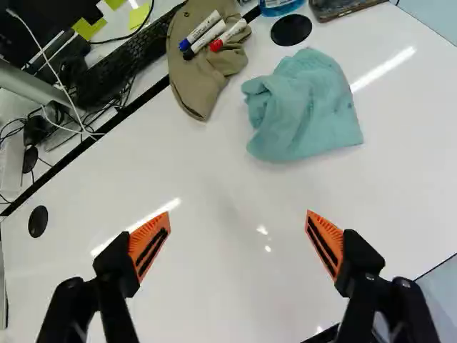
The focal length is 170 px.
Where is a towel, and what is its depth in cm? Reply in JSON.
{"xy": [304, 110], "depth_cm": 29.2}
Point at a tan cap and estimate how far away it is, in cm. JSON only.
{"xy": [193, 88], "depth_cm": 39.2}
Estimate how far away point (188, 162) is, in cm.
38.2
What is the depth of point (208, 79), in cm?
38.3
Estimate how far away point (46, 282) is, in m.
0.412
